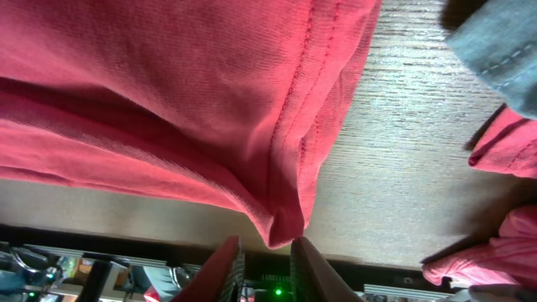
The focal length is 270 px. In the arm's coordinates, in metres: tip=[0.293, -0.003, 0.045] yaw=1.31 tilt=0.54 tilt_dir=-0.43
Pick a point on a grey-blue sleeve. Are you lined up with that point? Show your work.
Grey-blue sleeve: at (492, 42)
Spot straight below the gripper: (275, 158)
Offset right in the picture ≈ 0.054 m
Offset up in the picture ≈ 0.058 m
Picture right, in the arm's axes = (cos(yaw), sin(yaw)) = (cos(1.31), sin(1.31)) = (0.258, 0.966)
Picture up, in the arm's axes = (-sin(yaw), cos(yaw)) = (-0.966, 0.258)
Move = offset right × picture right + offset up × picture up = 0.054 × (0.258, 0.966) + 0.058 × (-0.966, 0.258) = (-0.042, 0.067) m
Target = tip + move = (0.293, -0.003) + (-0.042, 0.067) = (0.251, 0.064) m
Length of the move = √((-0.042)² + 0.067²) = 0.079 m
Lined up (within 0.02 m)? 0.079 ≥ 0.02, so no
